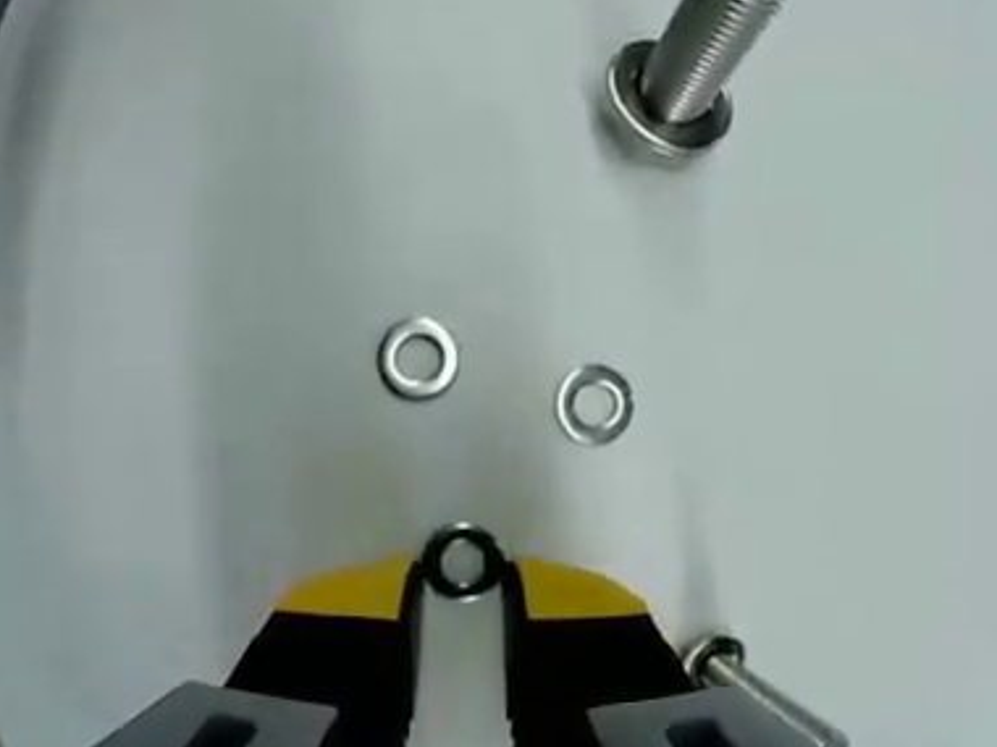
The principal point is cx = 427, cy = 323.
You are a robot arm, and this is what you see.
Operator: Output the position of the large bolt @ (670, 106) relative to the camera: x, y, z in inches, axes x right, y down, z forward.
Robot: [2.3, -2.1, 4.8]
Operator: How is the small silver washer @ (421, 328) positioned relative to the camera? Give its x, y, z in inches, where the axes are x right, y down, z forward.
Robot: [-0.1, 0.1, 5.2]
